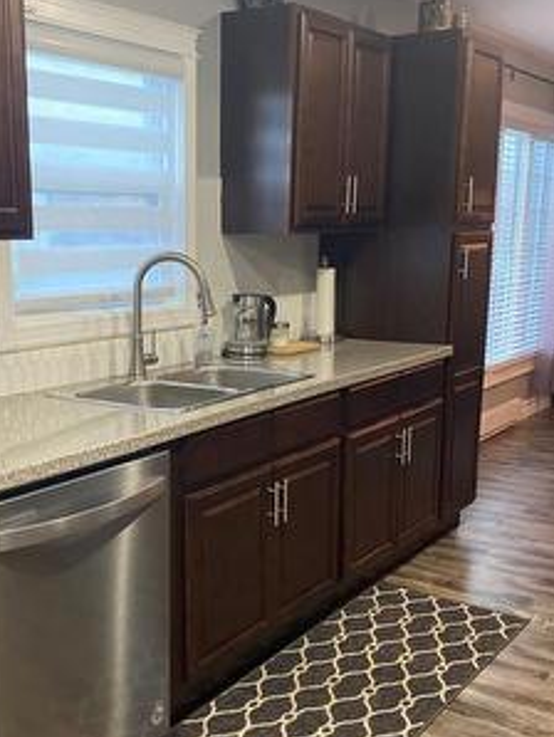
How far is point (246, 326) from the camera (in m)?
3.654
